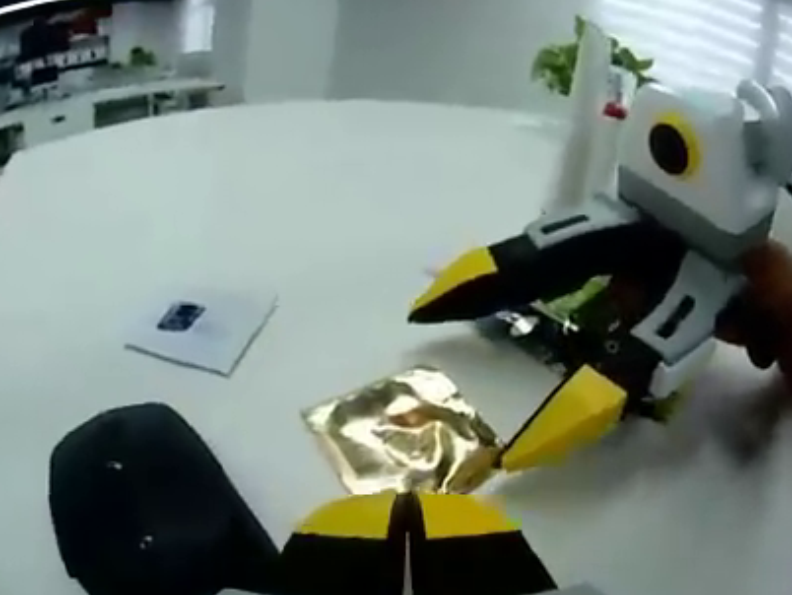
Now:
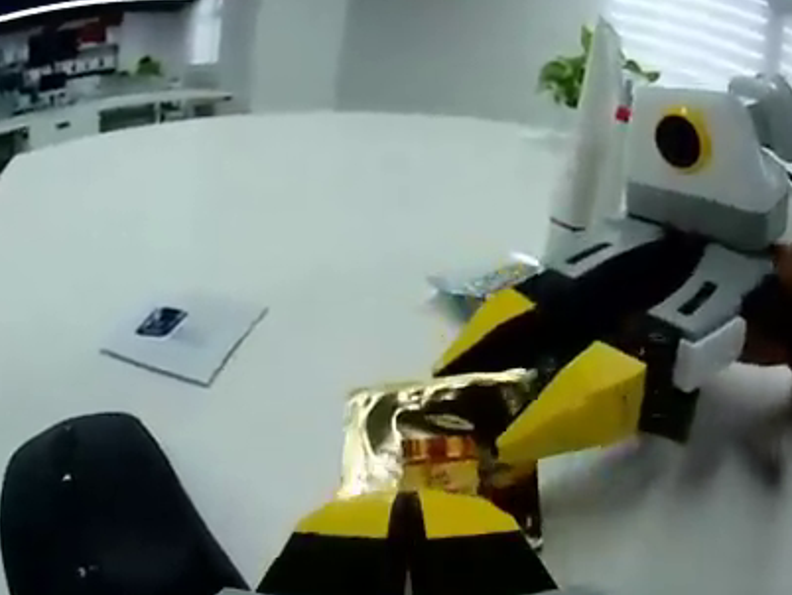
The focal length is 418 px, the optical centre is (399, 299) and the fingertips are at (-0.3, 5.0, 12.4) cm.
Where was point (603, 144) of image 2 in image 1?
[594, 134]
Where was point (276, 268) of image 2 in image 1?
[283, 262]
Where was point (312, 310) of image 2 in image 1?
[320, 301]
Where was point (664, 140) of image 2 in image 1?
[656, 146]
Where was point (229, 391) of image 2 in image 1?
[251, 379]
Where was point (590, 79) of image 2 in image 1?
[581, 72]
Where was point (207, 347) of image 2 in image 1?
[225, 340]
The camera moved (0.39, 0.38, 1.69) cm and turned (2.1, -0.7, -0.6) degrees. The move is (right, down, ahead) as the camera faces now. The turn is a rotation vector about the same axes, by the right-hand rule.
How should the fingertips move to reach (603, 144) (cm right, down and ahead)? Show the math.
In image 1: (594, 134)
Lens distortion: too large to triangulate
Depth by eye ≈ 25.6 cm
Right of the camera ≈ 14.4 cm
Down from the camera ≈ -10.9 cm
Offset = (right, down, depth) - fingertips = (14.4, -10.9, 25.6) - (-0.3, 5.0, 12.4) = (14.7, -15.9, 13.2) cm
Would closing now pinch that exact spot? no
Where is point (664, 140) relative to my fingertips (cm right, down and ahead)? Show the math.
In image 1: (656, 146)
Lens distortion: too large to triangulate
Depth by eye ≈ 14.4 cm
Right of the camera ≈ 11.4 cm
Down from the camera ≈ -6.8 cm
Offset = (right, down, depth) - fingertips = (11.4, -6.8, 14.4) - (-0.3, 5.0, 12.4) = (11.7, -11.8, 2.0) cm
Would closing now pinch that exact spot? no
